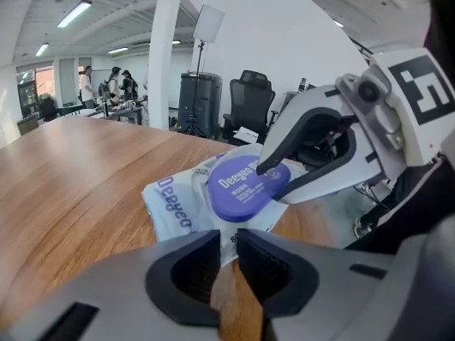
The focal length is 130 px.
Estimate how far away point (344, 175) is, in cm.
8.2
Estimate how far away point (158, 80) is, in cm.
151.2
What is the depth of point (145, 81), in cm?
387.8
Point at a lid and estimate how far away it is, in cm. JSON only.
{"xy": [239, 192], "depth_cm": 12.0}
